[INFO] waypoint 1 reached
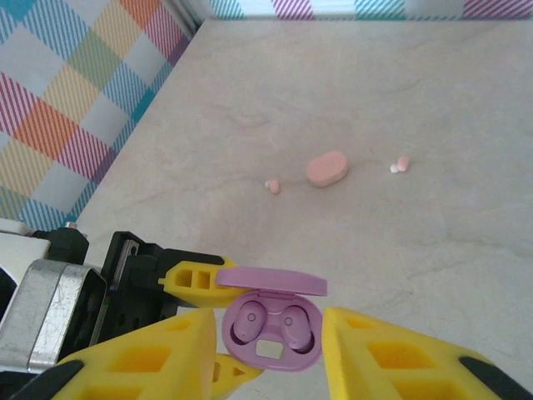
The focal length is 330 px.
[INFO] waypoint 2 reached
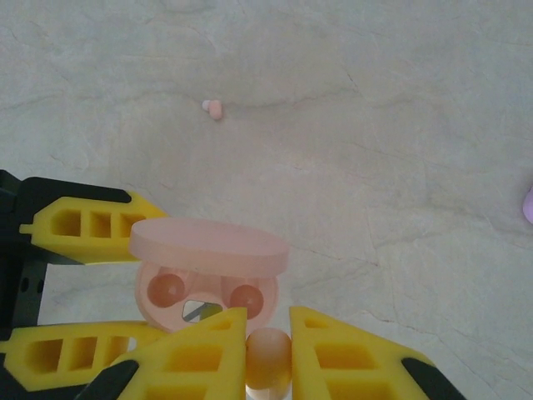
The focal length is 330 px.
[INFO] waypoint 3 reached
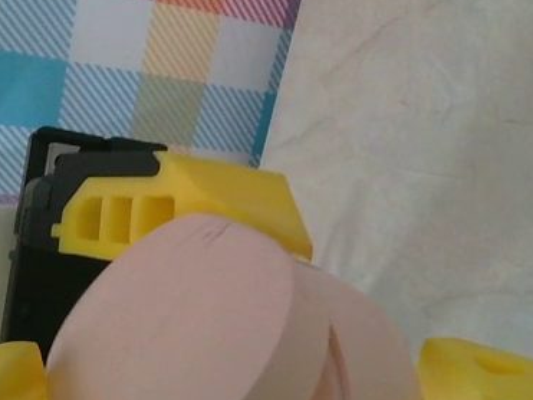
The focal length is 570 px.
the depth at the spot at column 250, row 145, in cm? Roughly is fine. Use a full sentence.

Seen from the camera, the spot at column 250, row 145 lies at a depth of 77 centimetres.

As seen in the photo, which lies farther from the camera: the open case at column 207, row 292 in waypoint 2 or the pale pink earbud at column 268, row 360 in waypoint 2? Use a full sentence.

Between the open case at column 207, row 292 in waypoint 2 and the pale pink earbud at column 268, row 360 in waypoint 2, the greater distance from the camera belongs to the open case.

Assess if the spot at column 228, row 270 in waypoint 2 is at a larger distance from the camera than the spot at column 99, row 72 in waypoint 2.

No.

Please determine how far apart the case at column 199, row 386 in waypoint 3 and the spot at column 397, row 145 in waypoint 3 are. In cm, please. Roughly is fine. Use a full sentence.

The case at column 199, row 386 in waypoint 3 and the spot at column 397, row 145 in waypoint 3 are 44 centimetres apart.

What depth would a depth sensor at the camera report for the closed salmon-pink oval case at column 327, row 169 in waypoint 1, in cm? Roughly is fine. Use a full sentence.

As far as I can tell, the closed salmon-pink oval case at column 327, row 169 in waypoint 1 is 46 centimetres from the camera.

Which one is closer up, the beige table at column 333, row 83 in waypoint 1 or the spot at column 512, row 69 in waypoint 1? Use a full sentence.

Comparing the beige table at column 333, row 83 in waypoint 1 with the spot at column 512, row 69 in waypoint 1, the nearer to the camera is the spot at column 512, row 69 in waypoint 1.

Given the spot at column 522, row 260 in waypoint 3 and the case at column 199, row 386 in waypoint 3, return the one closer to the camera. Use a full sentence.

When the spot at column 522, row 260 in waypoint 3 and the case at column 199, row 386 in waypoint 3 are compared by distance to the camera, the closer is the case at column 199, row 386 in waypoint 3.

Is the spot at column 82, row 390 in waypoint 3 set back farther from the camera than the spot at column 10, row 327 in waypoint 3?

No.

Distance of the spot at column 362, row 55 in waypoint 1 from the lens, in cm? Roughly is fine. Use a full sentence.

As far as I can tell, the spot at column 362, row 55 in waypoint 1 is 55 centimetres from the camera.

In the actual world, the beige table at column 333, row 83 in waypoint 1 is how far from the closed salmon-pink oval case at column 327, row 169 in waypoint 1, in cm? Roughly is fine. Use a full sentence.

A string stretched from the beige table at column 333, row 83 in waypoint 1 to the closed salmon-pink oval case at column 327, row 169 in waypoint 1 would measure 18 centimetres.

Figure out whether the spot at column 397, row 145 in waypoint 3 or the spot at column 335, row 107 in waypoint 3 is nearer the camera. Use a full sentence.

The spot at column 335, row 107 in waypoint 3 and the spot at column 397, row 145 in waypoint 3 differ in depth, and the closer of them is the spot at column 397, row 145 in waypoint 3.

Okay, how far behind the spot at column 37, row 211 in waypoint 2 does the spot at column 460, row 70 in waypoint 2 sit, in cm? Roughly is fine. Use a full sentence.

Subtracting the depth of the spot at column 37, row 211 in waypoint 2 from that of the spot at column 460, row 70 in waypoint 2 gives 22 centimetres.

